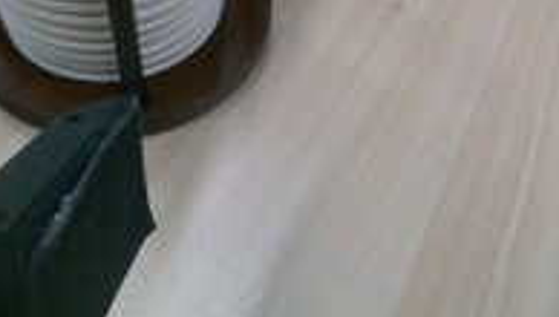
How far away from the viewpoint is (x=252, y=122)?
208 millimetres

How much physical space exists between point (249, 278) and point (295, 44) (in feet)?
0.287

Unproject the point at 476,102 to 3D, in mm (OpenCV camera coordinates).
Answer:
(71, -20, 218)

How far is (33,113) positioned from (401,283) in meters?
0.122

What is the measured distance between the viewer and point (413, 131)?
210mm

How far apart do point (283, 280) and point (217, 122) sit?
57 mm

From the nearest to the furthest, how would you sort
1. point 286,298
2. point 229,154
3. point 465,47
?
point 286,298
point 229,154
point 465,47

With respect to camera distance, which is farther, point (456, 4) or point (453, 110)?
point (456, 4)

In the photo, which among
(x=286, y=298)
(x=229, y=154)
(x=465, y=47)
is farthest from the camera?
(x=465, y=47)

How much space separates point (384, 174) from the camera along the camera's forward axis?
201 millimetres

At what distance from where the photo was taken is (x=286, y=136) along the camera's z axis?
20.6cm

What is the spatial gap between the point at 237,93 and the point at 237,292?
0.068 m

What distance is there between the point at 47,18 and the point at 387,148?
0.364ft

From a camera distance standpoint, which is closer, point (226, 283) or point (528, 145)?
point (226, 283)

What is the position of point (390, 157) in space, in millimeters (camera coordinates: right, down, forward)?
(37, -1, 205)

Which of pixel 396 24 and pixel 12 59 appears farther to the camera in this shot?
pixel 396 24

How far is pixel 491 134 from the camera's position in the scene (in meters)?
0.212

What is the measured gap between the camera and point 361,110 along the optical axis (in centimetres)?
21.3

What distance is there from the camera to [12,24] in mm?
185

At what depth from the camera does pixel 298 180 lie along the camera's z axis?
19.8 cm

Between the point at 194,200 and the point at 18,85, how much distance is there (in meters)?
0.065

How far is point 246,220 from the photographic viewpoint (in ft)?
0.625

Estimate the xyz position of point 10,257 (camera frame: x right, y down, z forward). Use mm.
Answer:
(-27, 10, 65)
